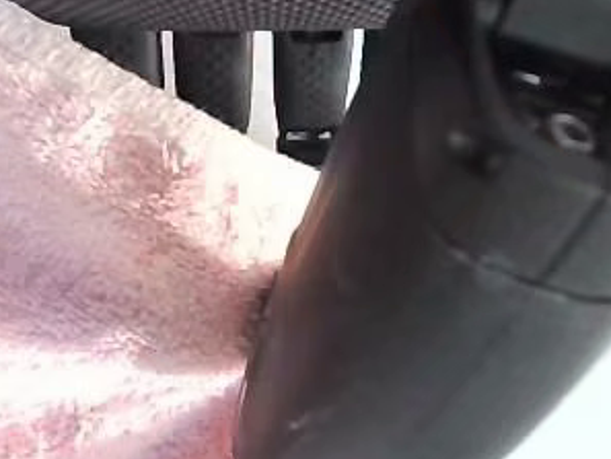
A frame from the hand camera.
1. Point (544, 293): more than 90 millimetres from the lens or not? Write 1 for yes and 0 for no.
0
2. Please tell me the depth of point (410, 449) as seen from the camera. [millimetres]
roughly 76 millimetres
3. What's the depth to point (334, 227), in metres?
roughly 0.072 metres
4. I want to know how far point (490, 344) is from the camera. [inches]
roughly 2.5 inches
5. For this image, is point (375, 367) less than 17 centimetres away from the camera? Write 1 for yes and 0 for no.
1
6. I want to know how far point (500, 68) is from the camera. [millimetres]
roughly 56 millimetres
